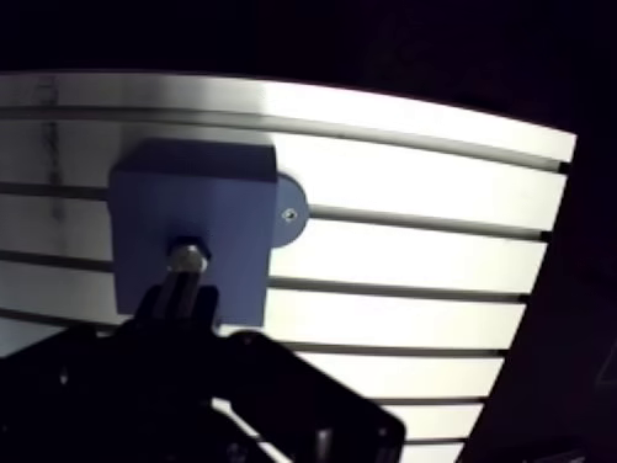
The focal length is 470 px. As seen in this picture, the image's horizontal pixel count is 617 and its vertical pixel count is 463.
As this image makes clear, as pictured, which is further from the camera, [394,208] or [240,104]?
[394,208]

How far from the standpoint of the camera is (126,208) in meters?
0.200

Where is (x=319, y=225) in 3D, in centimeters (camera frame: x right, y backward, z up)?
(0.7, -28.5, 0.3)

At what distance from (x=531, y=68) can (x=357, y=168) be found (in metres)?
1.023

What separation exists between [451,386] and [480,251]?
0.117 m

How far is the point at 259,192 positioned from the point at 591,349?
174.1 centimetres

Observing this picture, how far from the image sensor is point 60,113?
250 millimetres

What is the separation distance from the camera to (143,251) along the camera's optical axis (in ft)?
0.680

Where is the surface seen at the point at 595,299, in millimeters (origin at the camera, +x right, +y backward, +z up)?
(999, -1404, -227)

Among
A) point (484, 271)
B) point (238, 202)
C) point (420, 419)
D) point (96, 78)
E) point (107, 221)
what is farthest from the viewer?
point (420, 419)

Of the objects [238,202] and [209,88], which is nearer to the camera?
[238,202]

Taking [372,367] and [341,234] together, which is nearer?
[341,234]

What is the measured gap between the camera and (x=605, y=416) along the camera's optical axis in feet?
5.453

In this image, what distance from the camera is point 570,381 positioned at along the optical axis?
60.72 inches

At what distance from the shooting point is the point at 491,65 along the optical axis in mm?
1050

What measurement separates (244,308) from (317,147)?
0.334 ft

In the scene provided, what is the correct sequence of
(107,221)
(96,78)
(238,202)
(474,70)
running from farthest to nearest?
(474,70)
(107,221)
(96,78)
(238,202)

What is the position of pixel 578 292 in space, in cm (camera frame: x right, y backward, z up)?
(90.5, -138.2, -19.5)

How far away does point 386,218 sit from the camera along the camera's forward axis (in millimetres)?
293

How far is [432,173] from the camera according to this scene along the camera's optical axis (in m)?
0.277

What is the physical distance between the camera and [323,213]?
0.289 metres

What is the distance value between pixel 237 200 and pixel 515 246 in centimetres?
20.0
